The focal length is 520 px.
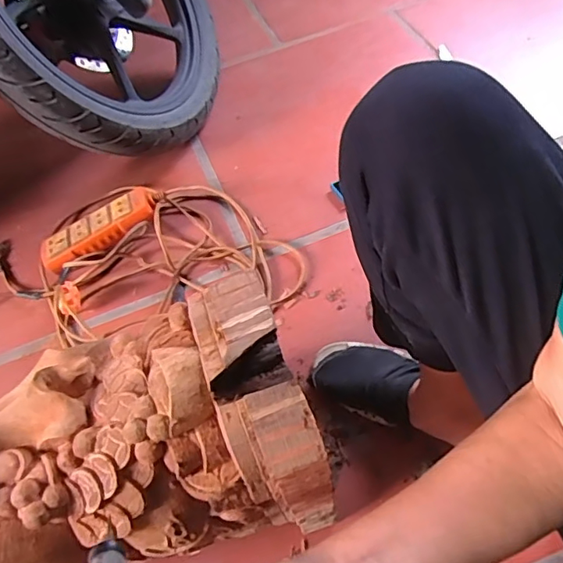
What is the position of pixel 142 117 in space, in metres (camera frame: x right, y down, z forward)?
(-0.226, -0.266, 0.842)

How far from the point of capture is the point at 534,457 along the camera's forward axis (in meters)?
0.316

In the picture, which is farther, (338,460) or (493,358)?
(338,460)

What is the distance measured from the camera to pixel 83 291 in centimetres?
80.9

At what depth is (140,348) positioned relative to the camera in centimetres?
45.4

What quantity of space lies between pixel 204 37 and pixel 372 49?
357mm

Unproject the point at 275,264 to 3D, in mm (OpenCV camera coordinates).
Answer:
(-10, -27, 807)

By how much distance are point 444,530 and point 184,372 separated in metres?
0.213

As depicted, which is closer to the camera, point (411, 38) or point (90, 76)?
point (90, 76)

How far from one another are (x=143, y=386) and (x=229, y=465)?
9.4 centimetres

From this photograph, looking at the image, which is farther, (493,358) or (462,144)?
(493,358)

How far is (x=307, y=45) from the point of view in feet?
3.709

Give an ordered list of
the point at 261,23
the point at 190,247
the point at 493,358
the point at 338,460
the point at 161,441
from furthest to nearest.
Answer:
the point at 261,23
the point at 190,247
the point at 338,460
the point at 161,441
the point at 493,358

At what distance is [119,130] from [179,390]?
0.533 metres

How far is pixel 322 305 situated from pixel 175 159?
0.417 metres

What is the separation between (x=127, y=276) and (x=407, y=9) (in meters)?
0.892

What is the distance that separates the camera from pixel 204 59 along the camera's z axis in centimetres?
101.3

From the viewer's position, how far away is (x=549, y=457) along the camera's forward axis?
316mm

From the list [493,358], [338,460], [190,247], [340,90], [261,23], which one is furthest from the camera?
[261,23]

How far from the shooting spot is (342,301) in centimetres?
75.8

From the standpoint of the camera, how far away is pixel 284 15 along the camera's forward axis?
3.999 ft

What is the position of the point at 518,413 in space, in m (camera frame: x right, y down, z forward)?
(0.152, 0.085, 0.336)

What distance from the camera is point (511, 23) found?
3.616 feet
